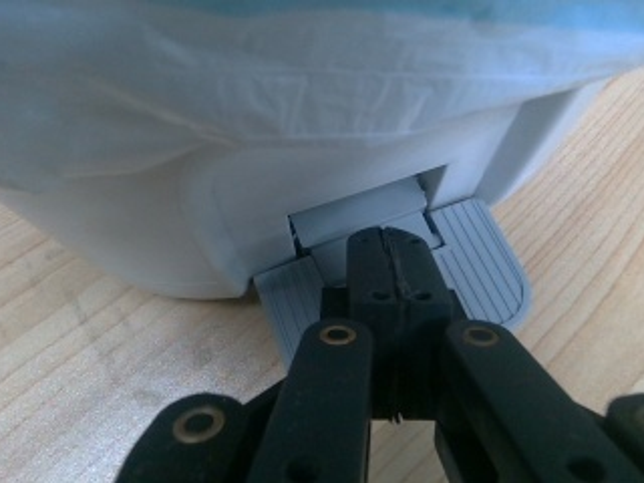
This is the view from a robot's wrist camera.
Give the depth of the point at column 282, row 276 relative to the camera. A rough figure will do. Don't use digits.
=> Ten centimetres.
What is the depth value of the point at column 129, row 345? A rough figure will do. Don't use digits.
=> Twelve centimetres.
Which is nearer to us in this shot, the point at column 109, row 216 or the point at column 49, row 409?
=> The point at column 109, row 216.
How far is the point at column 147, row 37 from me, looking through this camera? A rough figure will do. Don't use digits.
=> Four centimetres.
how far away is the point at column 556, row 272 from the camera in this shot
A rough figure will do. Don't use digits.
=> Twelve centimetres.
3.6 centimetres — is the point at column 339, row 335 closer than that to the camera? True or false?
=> False.
